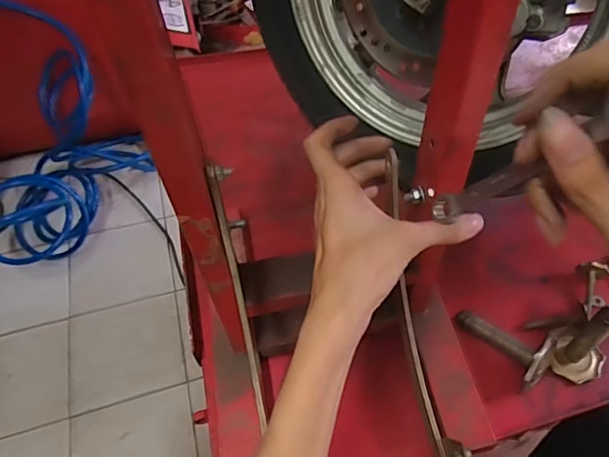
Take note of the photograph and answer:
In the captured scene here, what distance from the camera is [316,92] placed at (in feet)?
1.883

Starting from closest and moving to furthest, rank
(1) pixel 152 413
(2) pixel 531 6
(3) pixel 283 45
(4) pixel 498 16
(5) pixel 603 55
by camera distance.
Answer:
1. (5) pixel 603 55
2. (4) pixel 498 16
3. (2) pixel 531 6
4. (3) pixel 283 45
5. (1) pixel 152 413

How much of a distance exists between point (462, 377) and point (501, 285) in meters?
0.112

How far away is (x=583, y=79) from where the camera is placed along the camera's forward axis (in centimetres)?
17.2

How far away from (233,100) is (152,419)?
0.603 metres

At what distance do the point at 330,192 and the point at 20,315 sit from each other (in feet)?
3.529

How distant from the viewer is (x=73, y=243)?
3.837ft

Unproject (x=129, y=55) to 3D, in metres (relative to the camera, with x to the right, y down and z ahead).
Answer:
(-0.068, -0.069, 0.215)

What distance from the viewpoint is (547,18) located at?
35.9 centimetres

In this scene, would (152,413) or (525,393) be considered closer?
(525,393)

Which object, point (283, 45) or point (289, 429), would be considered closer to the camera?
point (289, 429)

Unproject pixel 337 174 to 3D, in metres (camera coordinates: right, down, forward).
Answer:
(0.023, -0.036, 0.334)

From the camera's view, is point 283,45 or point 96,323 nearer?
point 283,45

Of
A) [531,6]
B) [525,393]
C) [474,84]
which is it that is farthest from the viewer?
[525,393]

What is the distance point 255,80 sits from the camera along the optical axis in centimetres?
68.2

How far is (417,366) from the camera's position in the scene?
37.6 cm

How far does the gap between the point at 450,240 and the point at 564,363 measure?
0.763 ft

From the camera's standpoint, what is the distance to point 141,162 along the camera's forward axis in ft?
4.032

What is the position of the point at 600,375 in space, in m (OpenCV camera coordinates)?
(0.283, 0.141, 0.447)

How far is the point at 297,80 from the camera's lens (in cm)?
57.6

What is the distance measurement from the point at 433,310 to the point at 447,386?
71 mm

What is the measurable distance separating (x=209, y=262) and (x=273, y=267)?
0.260 feet

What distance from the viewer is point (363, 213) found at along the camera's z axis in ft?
1.044
